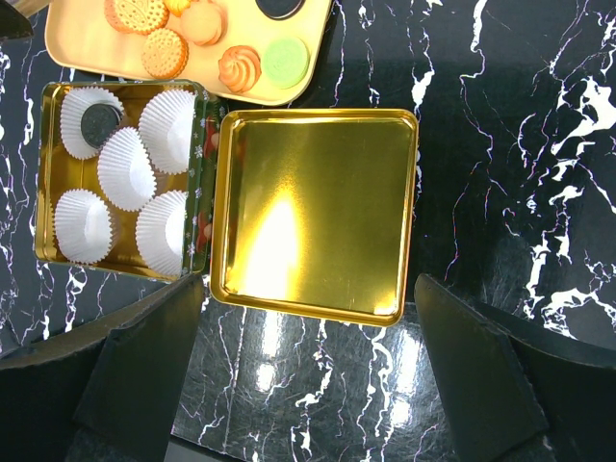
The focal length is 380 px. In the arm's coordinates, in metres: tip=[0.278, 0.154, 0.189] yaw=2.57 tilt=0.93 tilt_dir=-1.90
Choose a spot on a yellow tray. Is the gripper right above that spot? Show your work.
Yellow tray: pixel (315, 183)
Spot straight below the gripper: (373, 262)
Error right in the picture ≈ -0.049 m
Error up in the picture ≈ 0.068 m
Picture right, in the arm's axes = (cos(yaw), sin(yaw)) = (cos(2.57), sin(2.57)) = (-0.841, 0.541)
Picture up, in the arm's axes = (-sin(yaw), cos(yaw)) = (-0.541, -0.841)
Move = error right × picture right + error up × picture up = -0.049 × (-0.841, 0.541) + 0.068 × (-0.541, -0.841) = (0.004, -0.084) m
Target = tip + move = (0.278, 0.154) + (0.004, -0.084) = (0.282, 0.070) m
Distance to move = √(0.004² + (-0.084)²) = 0.084 m
Lined up (within 0.02 m)? 0.084 ≥ 0.02, so no
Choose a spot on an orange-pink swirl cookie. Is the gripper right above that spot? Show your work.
Orange-pink swirl cookie: pixel (241, 63)
Spot straight below the gripper: (373, 262)
Error right in the picture ≈ -0.111 m
Error up in the picture ≈ 0.176 m
Picture right, in the arm's axes = (cos(yaw), sin(yaw)) = (cos(2.57), sin(2.57)) = (-0.841, 0.541)
Picture up, in the arm's axes = (-sin(yaw), cos(yaw)) = (-0.541, -0.841)
Move = error right × picture right + error up × picture up = -0.111 × (-0.841, 0.541) + 0.176 × (-0.541, -0.841) = (-0.002, -0.208) m
Target = tip + move = (0.278, 0.154) + (-0.002, -0.208) = (0.276, -0.054) m
Distance to move = √((-0.002)² + (-0.208)²) = 0.208 m
Lined up (within 0.02 m)? 0.208 ≥ 0.02, so no
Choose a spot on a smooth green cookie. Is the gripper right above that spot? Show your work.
Smooth green cookie: pixel (285, 60)
Spot straight below the gripper: (373, 262)
Error right in the picture ≈ -0.071 m
Error up in the picture ≈ 0.175 m
Picture right, in the arm's axes = (cos(yaw), sin(yaw)) = (cos(2.57), sin(2.57)) = (-0.841, 0.541)
Picture up, in the arm's axes = (-sin(yaw), cos(yaw)) = (-0.541, -0.841)
Move = error right × picture right + error up × picture up = -0.071 × (-0.841, 0.541) + 0.175 × (-0.541, -0.841) = (-0.035, -0.186) m
Target = tip + move = (0.278, 0.154) + (-0.035, -0.186) = (0.243, -0.032) m
Distance to move = √((-0.035)² + (-0.186)²) = 0.189 m
Lined up (within 0.02 m)? 0.189 ≥ 0.02, so no
